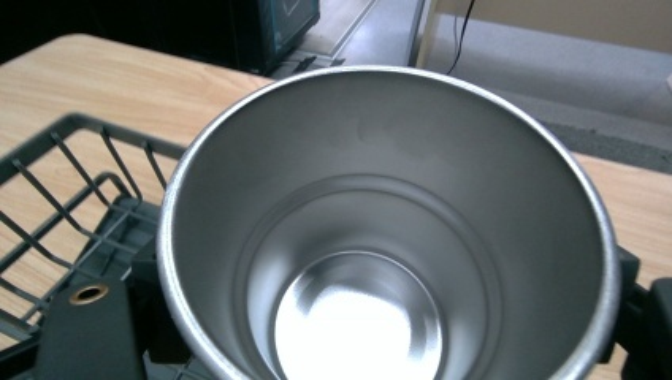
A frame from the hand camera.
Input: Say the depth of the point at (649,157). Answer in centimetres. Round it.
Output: Maybe 137 centimetres.
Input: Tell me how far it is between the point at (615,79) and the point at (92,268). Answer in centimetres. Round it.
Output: Around 231 centimetres.
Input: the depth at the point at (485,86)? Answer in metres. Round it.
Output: About 1.70 metres from the camera.
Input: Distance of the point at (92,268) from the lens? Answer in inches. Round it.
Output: Maybe 8 inches.
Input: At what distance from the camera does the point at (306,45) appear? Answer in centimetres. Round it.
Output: Approximately 187 centimetres.
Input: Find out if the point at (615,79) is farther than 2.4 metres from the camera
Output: Nope.
